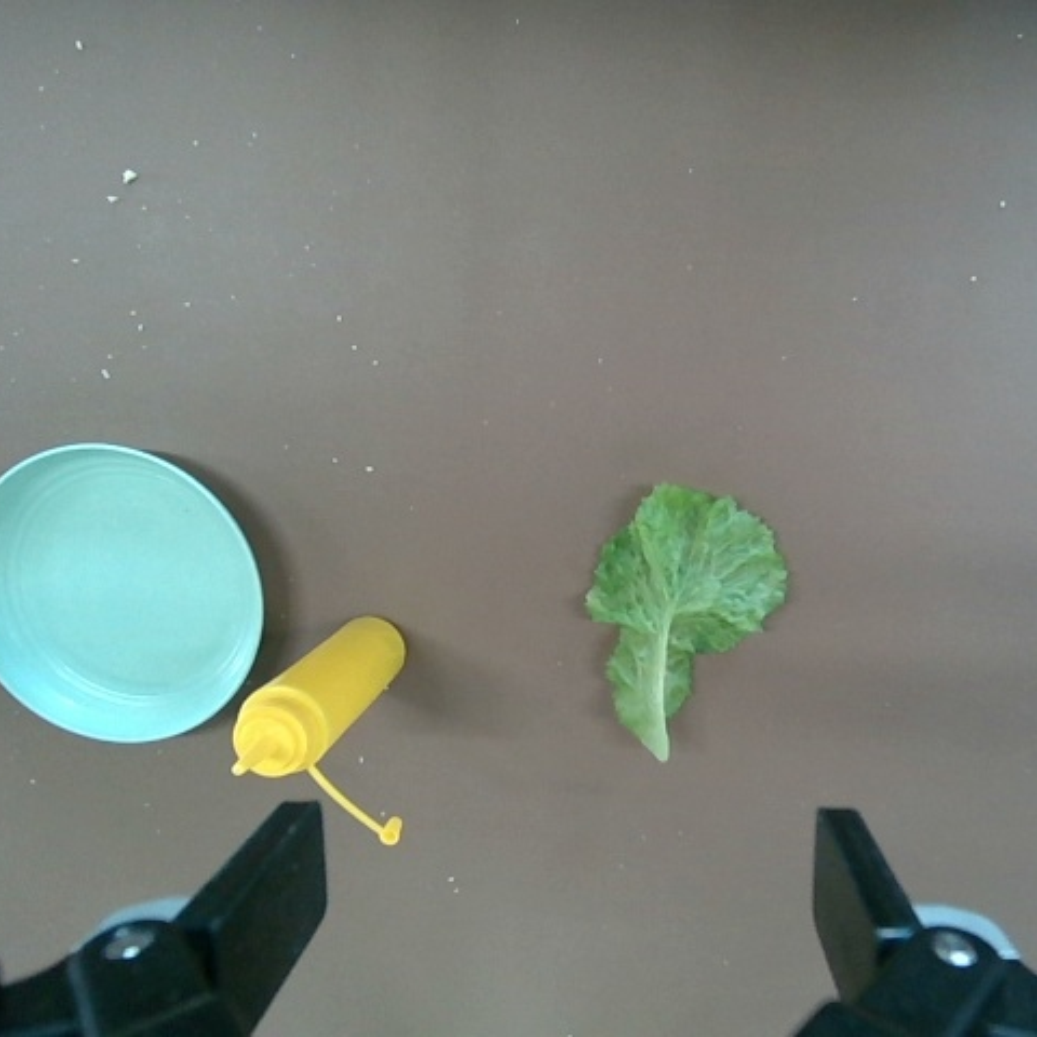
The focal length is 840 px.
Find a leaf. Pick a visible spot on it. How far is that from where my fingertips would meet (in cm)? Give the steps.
Where the fingertips would meet: pixel (576, 826), depth ≈ 16.4 cm
Leaf: pixel (692, 577), depth ≈ 52.5 cm
Forward = object depth − fingertip depth = 52.5 − 16.4 = 36.1 cm
Right of the fingertips ≈ 4.9 cm
Down from the fingertips ≈ -2.5 cm
Straight-line distance = √(forward² + right² + down²) = √(36.1² + 4.9² + (-2.5)²) = 36.5 cm
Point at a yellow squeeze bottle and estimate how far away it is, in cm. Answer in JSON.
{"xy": [292, 718], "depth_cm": 40.9}
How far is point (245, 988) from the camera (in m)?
0.12
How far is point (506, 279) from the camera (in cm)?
51.3
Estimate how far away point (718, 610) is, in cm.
52.8
